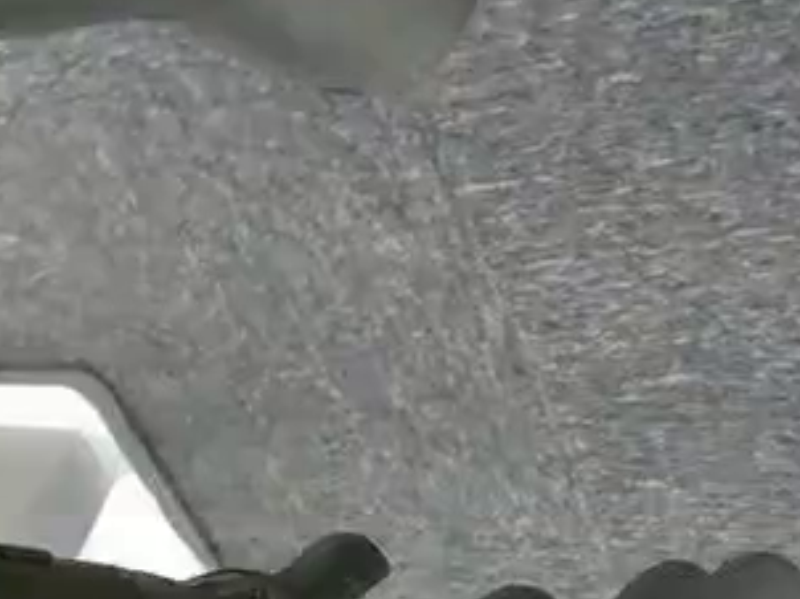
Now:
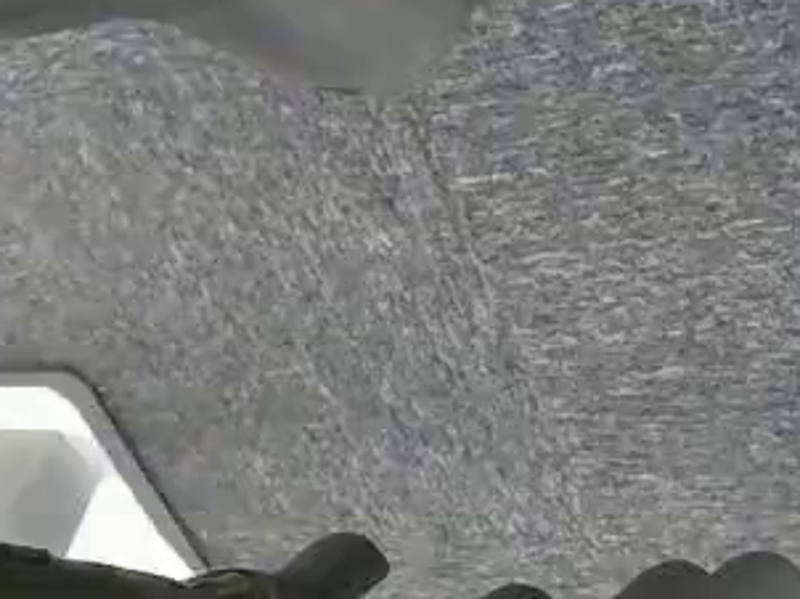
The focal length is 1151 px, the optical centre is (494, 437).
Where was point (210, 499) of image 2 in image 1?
[225, 499]
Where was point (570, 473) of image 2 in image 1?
[577, 478]
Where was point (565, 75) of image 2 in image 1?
[571, 84]
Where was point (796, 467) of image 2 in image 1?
[799, 476]
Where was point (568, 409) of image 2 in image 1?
[574, 415]
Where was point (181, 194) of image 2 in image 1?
[196, 198]
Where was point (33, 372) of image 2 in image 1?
[52, 371]
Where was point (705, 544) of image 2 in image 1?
[709, 550]
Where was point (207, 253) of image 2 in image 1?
[221, 256]
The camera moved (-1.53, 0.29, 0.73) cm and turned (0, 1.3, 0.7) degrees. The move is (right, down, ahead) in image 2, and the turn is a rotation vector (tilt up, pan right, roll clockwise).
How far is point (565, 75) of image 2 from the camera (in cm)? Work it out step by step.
In image 1: (571, 84)
Lens distortion: small
With the camera's turn undone = (571, 84) rotated by (0, -1.3, -0.7) degrees = (540, 84)
Parallax in x = 540 - 565 = -25 px
Pixels from centre = 540 - 494 = 46 px
Depth = (focal length * move right - pixels from centre * move ahead) / parallax = (1151 * (-1.53) - 46 * 0.73) / (-25) = (-1761.03 - 33.58) / (-25) = -1794.61 / (-25) = 71.8 cm
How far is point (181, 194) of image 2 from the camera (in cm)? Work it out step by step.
In image 1: (196, 198)
Lens distortion: small
With the camera's turn undone = (196, 198) rotated by (0, -1.3, -0.7) degrees = (165, 200)
Parallax in x = 165 - 181 = -16 px
Pixels from centre = 165 - 494 = -329 px
Depth = (focal length * move right - pixels from centre * move ahead) / parallax = (1151 * (-1.53) - (-329) * 0.73) / (-16) = (-1761.03 - (-240.17)) / (-16) = -1520.86 / (-16) = 95.1 cm
